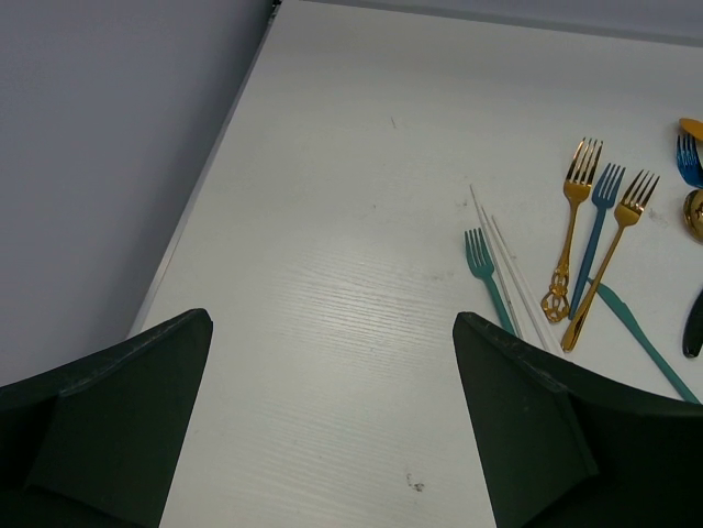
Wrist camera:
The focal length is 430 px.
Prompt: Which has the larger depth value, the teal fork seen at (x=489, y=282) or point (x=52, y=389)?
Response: teal fork seen at (x=489, y=282)

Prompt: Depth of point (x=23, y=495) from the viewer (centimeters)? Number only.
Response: 6.7

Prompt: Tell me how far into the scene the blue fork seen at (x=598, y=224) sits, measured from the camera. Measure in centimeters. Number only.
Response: 42.9

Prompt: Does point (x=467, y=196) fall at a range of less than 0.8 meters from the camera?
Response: yes

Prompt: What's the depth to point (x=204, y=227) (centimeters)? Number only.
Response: 45.9

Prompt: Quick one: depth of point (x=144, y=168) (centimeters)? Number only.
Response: 44.6

